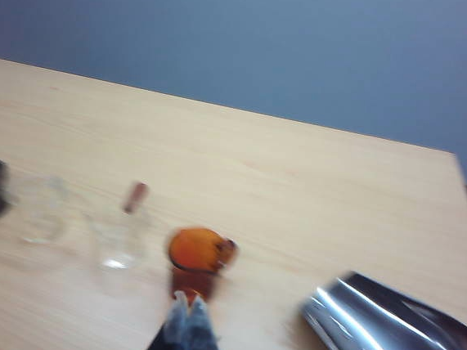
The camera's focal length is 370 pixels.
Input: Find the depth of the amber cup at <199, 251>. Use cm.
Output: About 38.6 cm.
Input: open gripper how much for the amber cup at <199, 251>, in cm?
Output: About 5.3 cm.
